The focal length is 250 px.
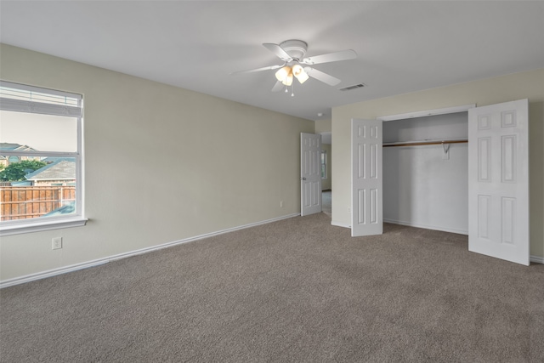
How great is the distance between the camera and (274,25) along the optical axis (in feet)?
6.91

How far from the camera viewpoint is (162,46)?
2.51 m

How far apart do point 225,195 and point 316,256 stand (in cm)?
196

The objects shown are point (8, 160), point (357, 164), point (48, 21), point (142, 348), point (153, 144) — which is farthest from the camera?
point (357, 164)

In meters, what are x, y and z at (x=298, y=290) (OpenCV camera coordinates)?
(0.26, 1.06, 2.43)

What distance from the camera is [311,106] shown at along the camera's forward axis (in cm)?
493

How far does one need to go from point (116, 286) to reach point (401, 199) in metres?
4.99

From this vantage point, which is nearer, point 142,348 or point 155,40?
point 142,348

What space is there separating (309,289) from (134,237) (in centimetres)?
244

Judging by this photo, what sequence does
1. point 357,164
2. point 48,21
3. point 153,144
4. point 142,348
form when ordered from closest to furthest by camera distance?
point 142,348, point 48,21, point 153,144, point 357,164

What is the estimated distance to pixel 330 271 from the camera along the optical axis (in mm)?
2854

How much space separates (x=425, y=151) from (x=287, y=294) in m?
4.02

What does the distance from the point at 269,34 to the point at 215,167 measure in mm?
2505

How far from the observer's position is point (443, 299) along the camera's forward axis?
222 cm

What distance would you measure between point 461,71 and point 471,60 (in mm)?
358

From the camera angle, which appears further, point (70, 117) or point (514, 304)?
point (70, 117)

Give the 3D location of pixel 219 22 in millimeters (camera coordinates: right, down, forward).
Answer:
(-441, -1341, 2096)

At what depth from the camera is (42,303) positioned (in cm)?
222

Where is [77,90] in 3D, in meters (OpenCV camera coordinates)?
(-2.26, -1.06, 2.89)

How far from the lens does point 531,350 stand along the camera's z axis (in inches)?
63.2

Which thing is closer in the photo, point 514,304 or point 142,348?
point 142,348

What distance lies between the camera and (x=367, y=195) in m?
4.35

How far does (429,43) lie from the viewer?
8.12ft
